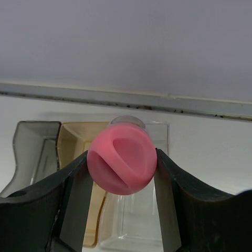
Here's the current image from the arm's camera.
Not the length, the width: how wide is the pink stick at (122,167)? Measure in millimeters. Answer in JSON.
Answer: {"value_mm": 43}
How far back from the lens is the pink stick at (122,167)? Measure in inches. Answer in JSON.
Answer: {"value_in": 4.8}
